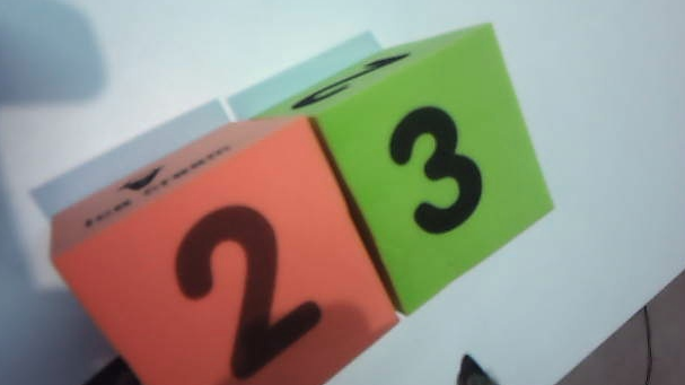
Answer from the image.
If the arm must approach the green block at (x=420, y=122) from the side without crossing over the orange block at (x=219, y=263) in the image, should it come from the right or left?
right

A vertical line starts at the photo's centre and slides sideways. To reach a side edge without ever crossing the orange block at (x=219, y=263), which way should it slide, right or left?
right

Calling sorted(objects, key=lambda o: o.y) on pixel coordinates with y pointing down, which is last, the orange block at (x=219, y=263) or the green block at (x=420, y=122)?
the orange block

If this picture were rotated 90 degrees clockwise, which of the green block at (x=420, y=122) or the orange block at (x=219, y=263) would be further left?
the orange block

